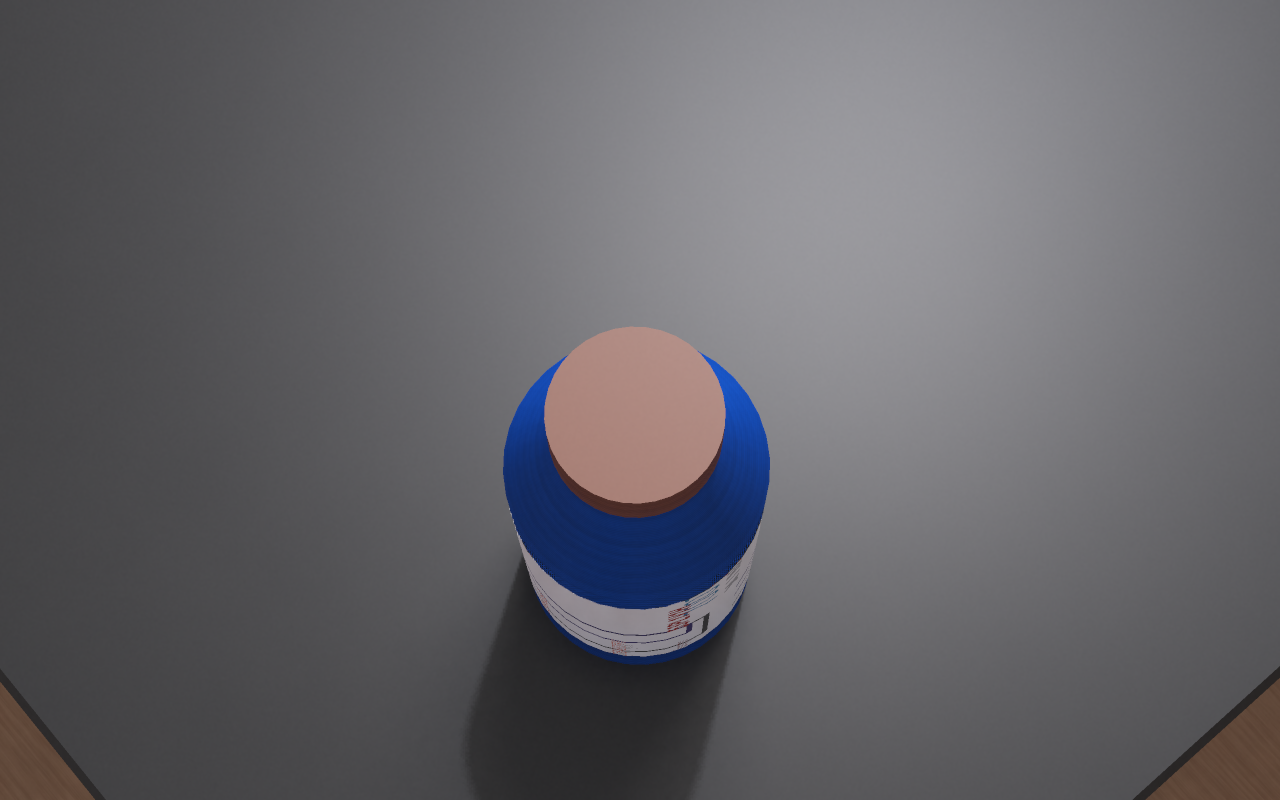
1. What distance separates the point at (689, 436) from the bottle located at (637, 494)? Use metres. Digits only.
0.013
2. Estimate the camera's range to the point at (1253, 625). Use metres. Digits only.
0.546
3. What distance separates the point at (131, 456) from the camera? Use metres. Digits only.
0.556
